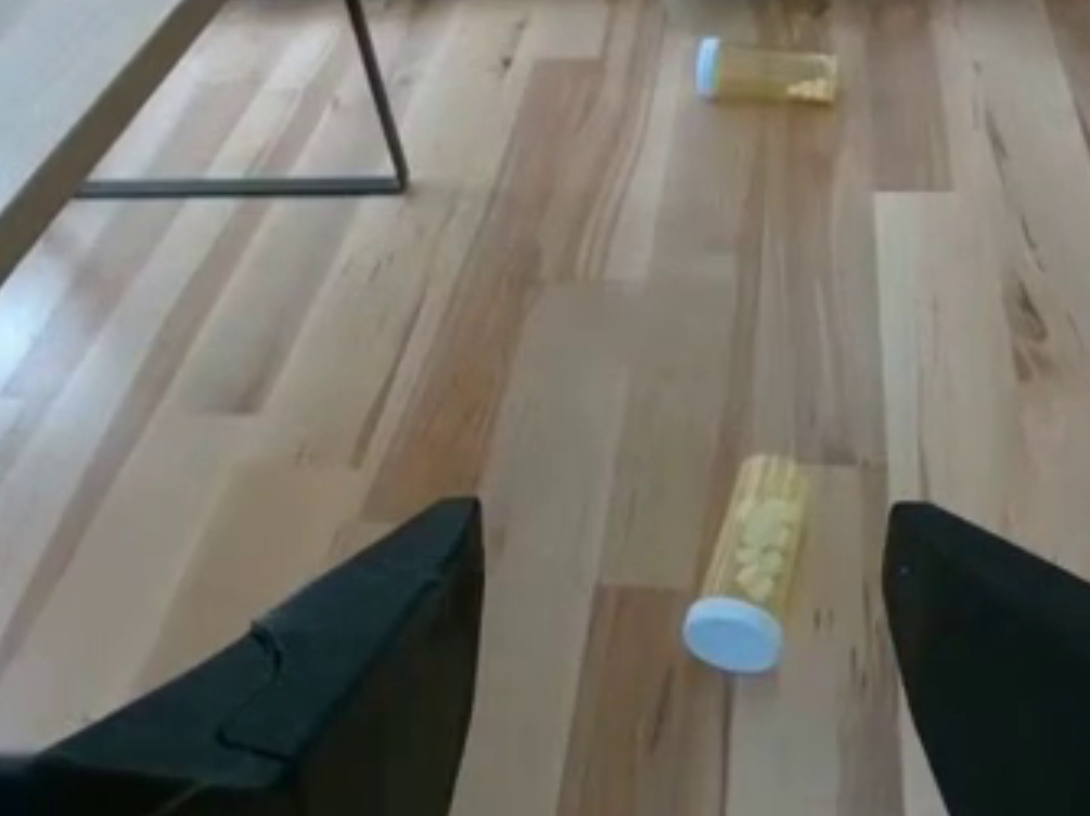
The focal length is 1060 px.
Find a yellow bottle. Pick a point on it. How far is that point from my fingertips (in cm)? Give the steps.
Where the fingertips would meet: at (706, 553), depth ~ 11.0 cm
Yellow bottle: at (736, 616), depth ~ 28.0 cm
Forward = object depth - fingertip depth = 28.0 - 11.0 = 17.0 cm
Right of the fingertips ~ 2.4 cm
Down from the fingertips ~ 4.6 cm
Total distance = sqrt(forward**2 + right**2 + down**2) = sqrt(17.0**2 + 2.4**2 + 4.6**2) = 17.8 cm
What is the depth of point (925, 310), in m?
0.378
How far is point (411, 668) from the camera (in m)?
0.076
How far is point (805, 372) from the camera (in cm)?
36.5
